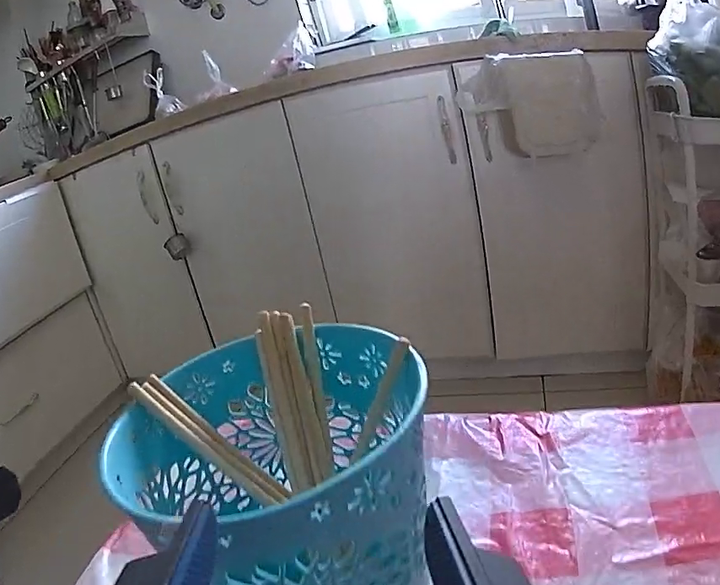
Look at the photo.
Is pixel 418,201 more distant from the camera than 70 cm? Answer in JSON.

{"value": true}

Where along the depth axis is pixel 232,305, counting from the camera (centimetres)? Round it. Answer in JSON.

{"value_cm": 132}

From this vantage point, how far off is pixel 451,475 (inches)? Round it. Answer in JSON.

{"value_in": 14}

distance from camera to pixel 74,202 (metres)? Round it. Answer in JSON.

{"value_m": 1.30}

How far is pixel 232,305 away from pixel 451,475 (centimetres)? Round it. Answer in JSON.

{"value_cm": 105}

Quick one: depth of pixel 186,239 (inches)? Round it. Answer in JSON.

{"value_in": 50}

